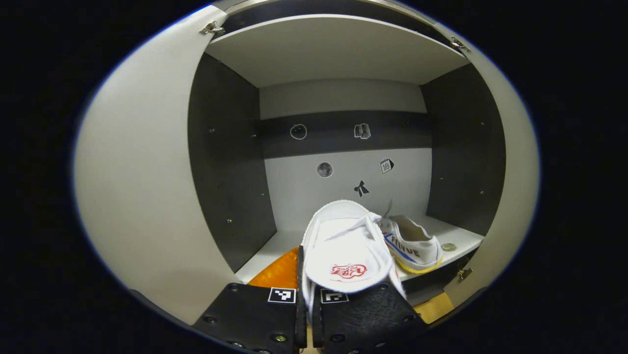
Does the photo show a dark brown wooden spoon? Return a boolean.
False
Which one's further back, the spot at pixel (x=200, y=139) or the small wall stickers at pixel (x=361, y=131)? Not visible? Then just say "null".
The small wall stickers at pixel (x=361, y=131)
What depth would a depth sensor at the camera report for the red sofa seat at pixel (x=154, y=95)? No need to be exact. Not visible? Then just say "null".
null
